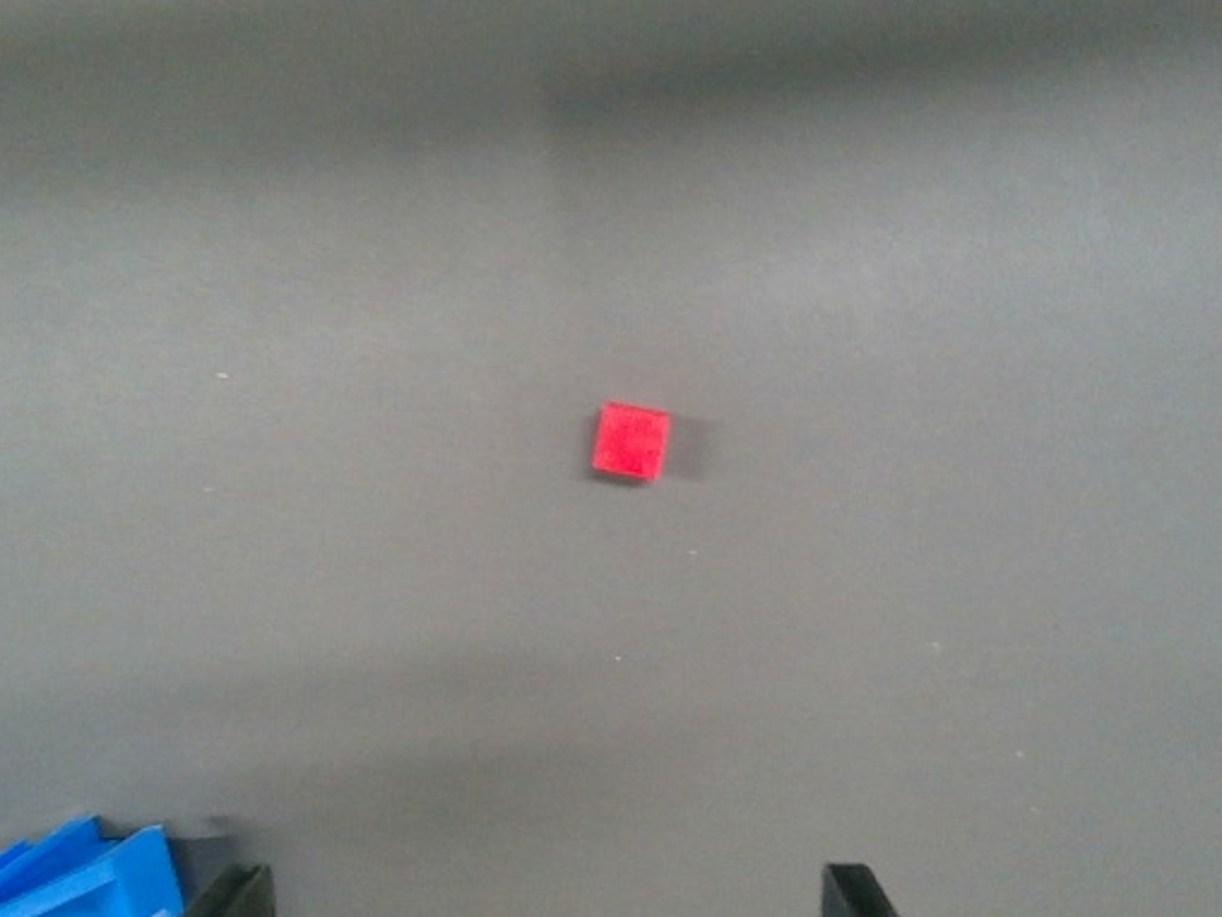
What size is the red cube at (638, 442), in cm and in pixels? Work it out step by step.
Physical size ≈ 3.9 cm
Opposite edges: (597, 435), (665, 447)
Size in pixels = √((665 − 597)² + (447 − 435)²) = 69 px
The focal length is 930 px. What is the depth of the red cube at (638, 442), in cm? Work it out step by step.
Distance from the camera = focal length × physical size ÷ size in pixels = 930 × 3.9 ÷ 69 = 52.6 cm
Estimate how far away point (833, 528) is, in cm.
53.9
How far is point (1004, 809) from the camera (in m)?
0.561
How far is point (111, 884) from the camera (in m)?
0.546
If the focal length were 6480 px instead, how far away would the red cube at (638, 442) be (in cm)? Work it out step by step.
Distance from the camera = focal length × physical size ÷ size in pixels = 6480 × 3.9 ÷ 69 = 366.3 cm
